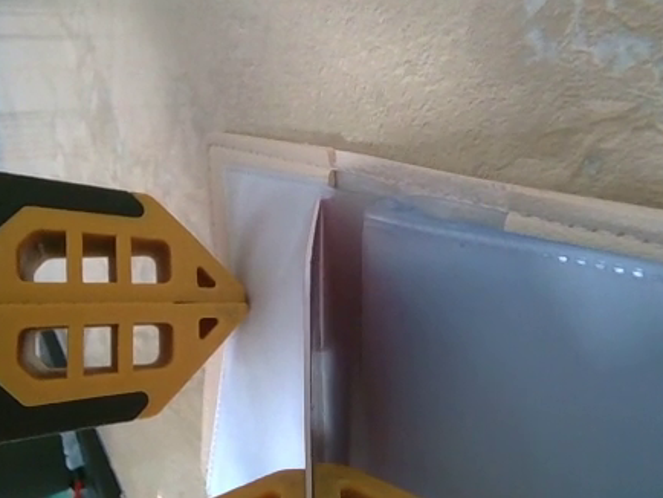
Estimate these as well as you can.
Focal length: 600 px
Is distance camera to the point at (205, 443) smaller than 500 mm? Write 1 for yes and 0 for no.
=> 1
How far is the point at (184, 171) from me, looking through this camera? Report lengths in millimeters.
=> 184 mm.
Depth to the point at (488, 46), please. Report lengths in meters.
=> 0.086 m.
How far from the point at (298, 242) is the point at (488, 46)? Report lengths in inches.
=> 2.4 in.
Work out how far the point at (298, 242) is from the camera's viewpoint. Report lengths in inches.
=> 5.2 in.
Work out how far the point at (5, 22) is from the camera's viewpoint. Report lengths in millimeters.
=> 409 mm.
